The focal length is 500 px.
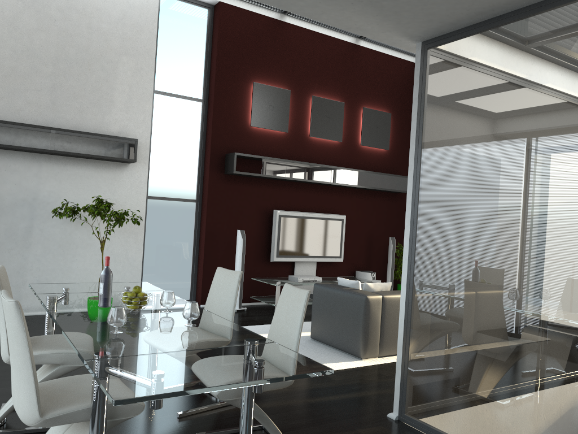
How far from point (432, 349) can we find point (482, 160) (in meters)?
1.28

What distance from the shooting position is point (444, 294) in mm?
3294

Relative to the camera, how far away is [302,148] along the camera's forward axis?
8.23 metres

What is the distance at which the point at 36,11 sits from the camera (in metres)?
6.06

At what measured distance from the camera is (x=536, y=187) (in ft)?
9.20

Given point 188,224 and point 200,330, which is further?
point 188,224

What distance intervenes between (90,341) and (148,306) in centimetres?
97

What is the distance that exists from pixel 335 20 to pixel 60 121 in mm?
4326

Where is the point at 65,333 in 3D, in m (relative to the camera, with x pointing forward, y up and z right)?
(2.51, -0.59, -1.12)

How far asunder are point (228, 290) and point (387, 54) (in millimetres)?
6839

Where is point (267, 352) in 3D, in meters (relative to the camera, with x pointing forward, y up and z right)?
(2.39, -0.65, -0.10)

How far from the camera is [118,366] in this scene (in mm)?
2046

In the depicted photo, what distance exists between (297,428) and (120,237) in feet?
13.9

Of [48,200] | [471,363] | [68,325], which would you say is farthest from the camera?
[48,200]

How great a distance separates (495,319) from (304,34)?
6.40 metres

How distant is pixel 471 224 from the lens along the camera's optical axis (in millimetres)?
3152

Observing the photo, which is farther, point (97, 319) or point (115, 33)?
point (115, 33)

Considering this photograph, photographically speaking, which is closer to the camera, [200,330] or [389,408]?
[200,330]

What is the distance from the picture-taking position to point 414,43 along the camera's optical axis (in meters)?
3.61

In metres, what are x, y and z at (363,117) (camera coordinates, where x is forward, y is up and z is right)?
(8.85, 1.75, 1.31)

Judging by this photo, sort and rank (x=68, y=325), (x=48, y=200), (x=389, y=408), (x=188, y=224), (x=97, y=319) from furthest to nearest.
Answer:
1. (x=188, y=224)
2. (x=48, y=200)
3. (x=389, y=408)
4. (x=97, y=319)
5. (x=68, y=325)

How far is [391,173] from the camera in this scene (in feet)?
30.6

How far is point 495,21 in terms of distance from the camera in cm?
307
